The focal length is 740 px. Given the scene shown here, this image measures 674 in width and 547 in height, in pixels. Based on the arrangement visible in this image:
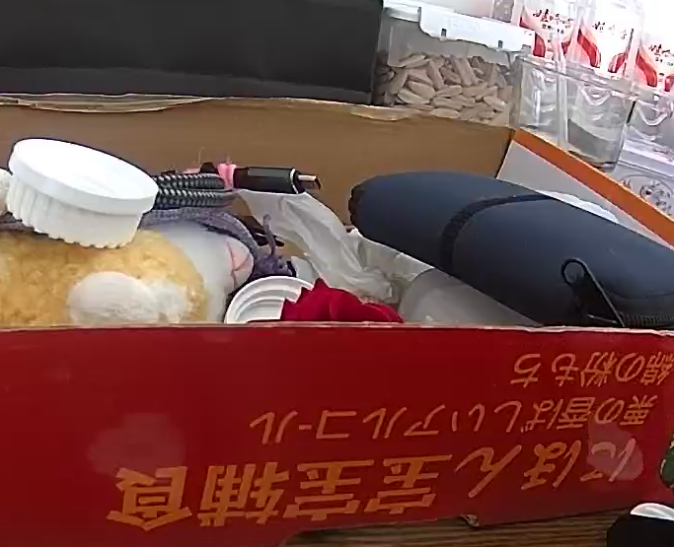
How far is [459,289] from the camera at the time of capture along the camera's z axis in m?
0.248

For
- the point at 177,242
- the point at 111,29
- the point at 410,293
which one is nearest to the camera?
the point at 177,242

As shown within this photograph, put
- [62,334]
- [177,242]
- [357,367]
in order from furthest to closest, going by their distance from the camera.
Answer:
[177,242]
[357,367]
[62,334]

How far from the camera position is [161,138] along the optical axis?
348 mm

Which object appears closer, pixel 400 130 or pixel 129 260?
pixel 129 260

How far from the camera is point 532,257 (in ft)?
0.700

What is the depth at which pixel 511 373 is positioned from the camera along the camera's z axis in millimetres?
174

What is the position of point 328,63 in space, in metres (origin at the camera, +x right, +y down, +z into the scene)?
(-0.001, -0.135, 0.462)

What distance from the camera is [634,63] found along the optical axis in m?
0.588

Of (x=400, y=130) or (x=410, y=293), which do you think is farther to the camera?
(x=400, y=130)

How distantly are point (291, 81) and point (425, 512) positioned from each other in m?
0.333

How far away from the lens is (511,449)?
18.9 centimetres

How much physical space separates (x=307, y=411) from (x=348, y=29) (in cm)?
34.9

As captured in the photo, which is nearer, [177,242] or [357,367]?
[357,367]

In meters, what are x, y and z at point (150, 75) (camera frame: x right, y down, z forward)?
(-0.110, -0.127, 0.442)

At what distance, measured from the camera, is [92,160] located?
19.9 centimetres

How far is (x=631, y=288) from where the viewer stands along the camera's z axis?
7.63 inches

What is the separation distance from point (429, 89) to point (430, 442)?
35.7cm

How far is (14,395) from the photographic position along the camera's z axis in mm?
134

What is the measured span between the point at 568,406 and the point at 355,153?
0.226m

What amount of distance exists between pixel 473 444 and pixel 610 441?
0.051 metres

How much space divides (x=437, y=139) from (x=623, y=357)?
9.16 inches

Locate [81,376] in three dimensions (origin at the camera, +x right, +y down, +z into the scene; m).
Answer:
(-0.050, 0.020, 0.137)
